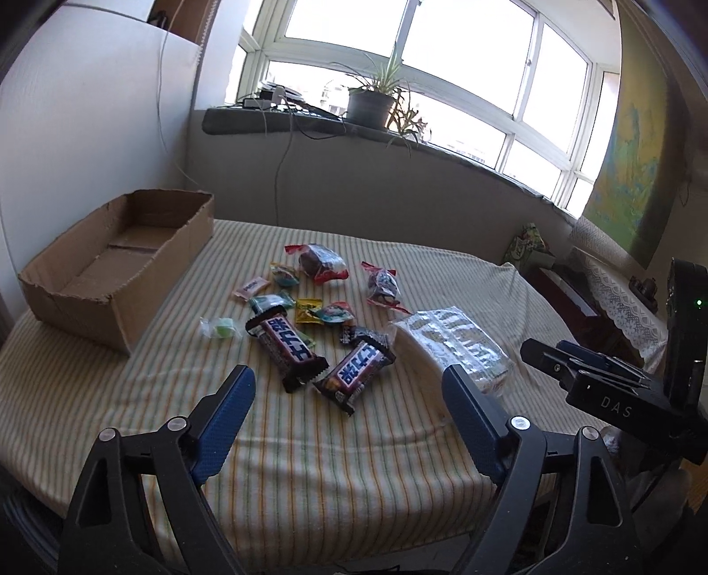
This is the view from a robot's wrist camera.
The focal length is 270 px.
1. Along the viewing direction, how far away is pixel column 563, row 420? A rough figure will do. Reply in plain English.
That's 9 inches.
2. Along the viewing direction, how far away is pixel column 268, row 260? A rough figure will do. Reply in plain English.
That's 13 inches.
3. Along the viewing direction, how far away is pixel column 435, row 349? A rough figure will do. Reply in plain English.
That's 9 inches.
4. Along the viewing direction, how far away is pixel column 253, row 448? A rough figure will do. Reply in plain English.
That's 6 inches.
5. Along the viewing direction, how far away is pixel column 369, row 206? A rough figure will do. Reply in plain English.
That's 31 inches.
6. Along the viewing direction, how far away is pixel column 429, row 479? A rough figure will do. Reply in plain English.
That's 6 inches.
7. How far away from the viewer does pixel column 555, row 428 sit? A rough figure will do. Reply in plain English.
8 inches, roughly.
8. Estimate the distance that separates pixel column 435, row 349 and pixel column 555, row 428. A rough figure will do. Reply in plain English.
I'd say 7 inches.
